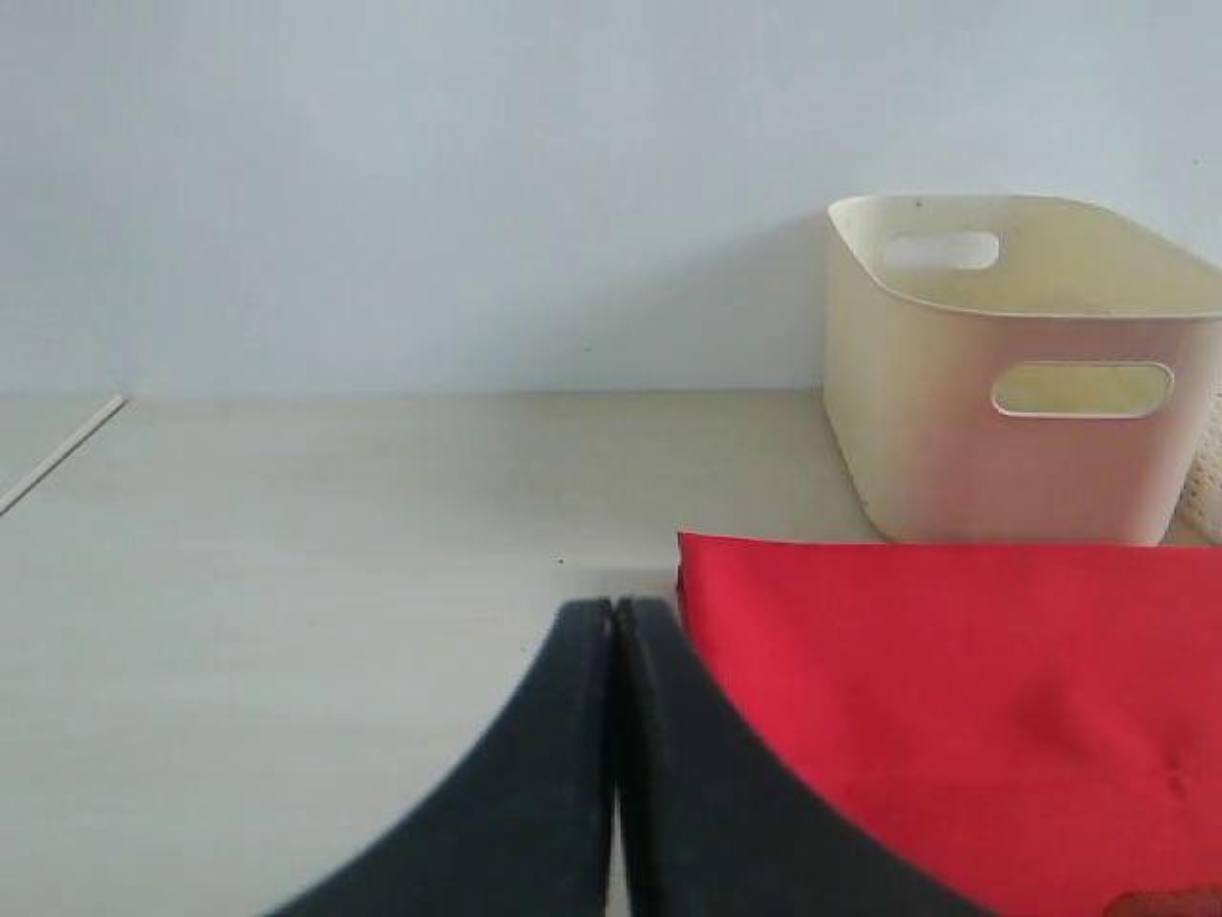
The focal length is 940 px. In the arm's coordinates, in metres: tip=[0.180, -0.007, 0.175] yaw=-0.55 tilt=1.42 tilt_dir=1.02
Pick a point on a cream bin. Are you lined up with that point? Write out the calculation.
Cream bin: pixel (1012, 363)
Going straight down, the gripper lands: below the image
Offset right in the image ≈ 0.190 m
Offset up in the image ≈ 0.316 m
Image right, in the arm's axes = (cos(yaw), sin(yaw)) = (cos(-0.55), sin(-0.55)) = (0.853, -0.523)
Image up, in the arm's axes = (-sin(yaw), cos(yaw)) = (0.523, 0.853)
Move = offset right × image right + offset up × image up = 0.190 × (0.853, -0.523) + 0.316 × (0.523, 0.853) = (0.327, 0.170) m
New position = tip + move = (0.180, -0.007) + (0.327, 0.170) = (0.507, 0.163) m
Length of the move = √(0.327² + 0.170²) = 0.369 m
Lined up (within 0.02 m)? 0.369 ≥ 0.02, so no
